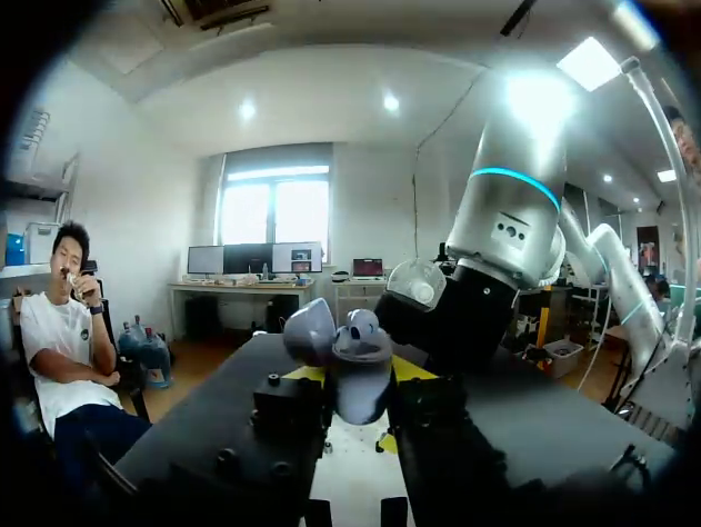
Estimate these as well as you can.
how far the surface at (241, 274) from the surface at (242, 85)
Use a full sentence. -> The vector from the surface at (241, 274) to the surface at (242, 85) has a length of 2.00 m.
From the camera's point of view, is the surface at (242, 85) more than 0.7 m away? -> yes
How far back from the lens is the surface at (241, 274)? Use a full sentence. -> The surface at (241, 274) sits 2.44 m from the camera.
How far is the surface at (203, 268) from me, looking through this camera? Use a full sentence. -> Seen from the camera, the surface at (203, 268) lies at a depth of 2.43 m.
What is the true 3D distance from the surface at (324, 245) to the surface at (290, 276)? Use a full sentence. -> The surface at (324, 245) and the surface at (290, 276) sit about 0.61 m from each other.
